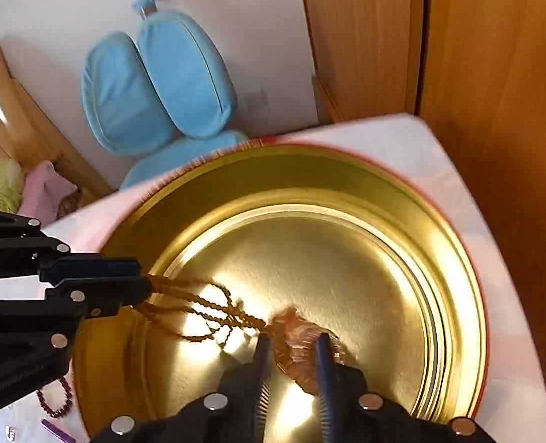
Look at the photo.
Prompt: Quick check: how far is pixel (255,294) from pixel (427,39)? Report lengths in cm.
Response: approx. 38.6 cm

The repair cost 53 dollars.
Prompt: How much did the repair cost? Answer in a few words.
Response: 53 dollars.

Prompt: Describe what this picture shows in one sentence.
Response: Black gripper fingers hold strands of brown beads over a shiny round metal dish on a table, with a chair and wooden panels behind.

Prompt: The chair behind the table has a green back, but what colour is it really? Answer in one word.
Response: Blue

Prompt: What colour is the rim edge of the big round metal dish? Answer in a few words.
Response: Red.

